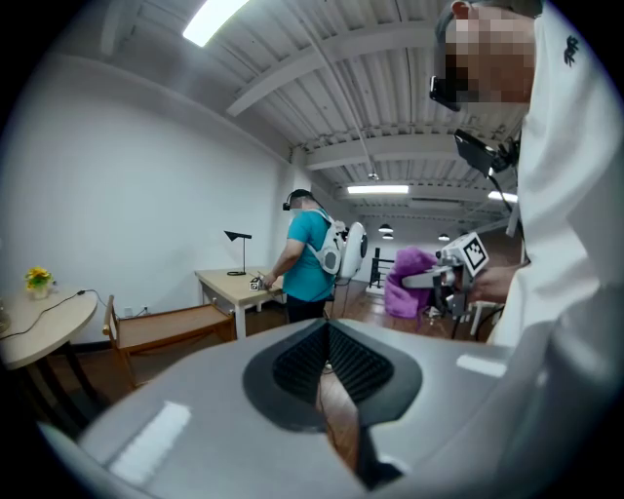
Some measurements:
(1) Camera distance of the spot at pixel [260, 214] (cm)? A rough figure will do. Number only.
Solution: 196
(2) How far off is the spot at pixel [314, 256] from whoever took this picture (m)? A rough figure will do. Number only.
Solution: 0.95
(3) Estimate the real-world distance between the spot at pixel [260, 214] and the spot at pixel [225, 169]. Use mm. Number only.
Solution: 750
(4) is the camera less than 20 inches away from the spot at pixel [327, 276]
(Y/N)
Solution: N
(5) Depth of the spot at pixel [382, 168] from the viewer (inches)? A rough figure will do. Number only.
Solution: 104
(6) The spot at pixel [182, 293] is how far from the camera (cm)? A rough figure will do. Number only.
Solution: 116
